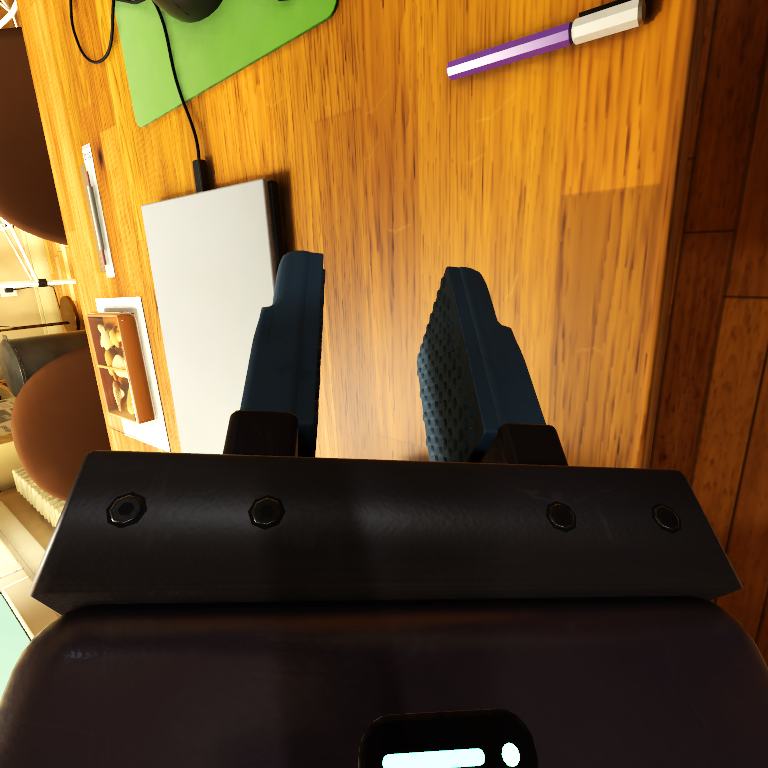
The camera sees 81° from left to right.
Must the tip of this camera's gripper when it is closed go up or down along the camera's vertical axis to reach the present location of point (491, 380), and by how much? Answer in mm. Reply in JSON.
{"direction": "down", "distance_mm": 19}

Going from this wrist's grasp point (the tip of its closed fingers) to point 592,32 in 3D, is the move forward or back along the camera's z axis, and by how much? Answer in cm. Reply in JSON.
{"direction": "forward", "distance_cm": 8.3}

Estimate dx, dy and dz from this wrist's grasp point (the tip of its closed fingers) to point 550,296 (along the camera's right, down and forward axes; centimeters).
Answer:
(9.9, -3.0, 13.1)

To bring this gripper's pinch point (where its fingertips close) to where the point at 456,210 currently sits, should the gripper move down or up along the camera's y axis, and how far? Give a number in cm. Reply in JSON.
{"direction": "up", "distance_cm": 8.9}

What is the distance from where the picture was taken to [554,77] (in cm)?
23.5

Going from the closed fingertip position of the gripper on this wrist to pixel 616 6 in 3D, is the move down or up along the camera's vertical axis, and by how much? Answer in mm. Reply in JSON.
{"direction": "up", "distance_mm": 151}

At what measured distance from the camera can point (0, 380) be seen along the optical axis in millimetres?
2839

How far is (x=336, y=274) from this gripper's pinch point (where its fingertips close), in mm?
244

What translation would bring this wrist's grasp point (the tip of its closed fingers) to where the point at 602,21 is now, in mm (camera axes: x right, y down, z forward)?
(103, -147, 78)

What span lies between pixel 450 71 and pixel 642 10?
0.318ft

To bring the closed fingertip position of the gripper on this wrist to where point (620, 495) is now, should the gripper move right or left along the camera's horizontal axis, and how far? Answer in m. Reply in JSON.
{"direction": "right", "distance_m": 0.040}

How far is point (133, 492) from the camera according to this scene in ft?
0.198

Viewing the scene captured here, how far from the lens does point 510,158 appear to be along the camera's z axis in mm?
258

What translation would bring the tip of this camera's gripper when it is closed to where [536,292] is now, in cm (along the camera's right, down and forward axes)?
(9.2, -3.4, 13.6)

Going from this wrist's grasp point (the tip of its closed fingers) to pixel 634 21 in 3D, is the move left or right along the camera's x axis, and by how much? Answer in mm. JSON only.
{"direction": "right", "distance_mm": 115}

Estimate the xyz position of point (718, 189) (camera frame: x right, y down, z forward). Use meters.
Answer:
(0.581, -0.338, 0.785)

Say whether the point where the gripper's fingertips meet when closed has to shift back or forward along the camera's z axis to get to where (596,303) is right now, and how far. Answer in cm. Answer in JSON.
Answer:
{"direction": "forward", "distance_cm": 11.7}

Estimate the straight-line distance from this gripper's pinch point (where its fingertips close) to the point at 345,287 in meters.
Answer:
0.237
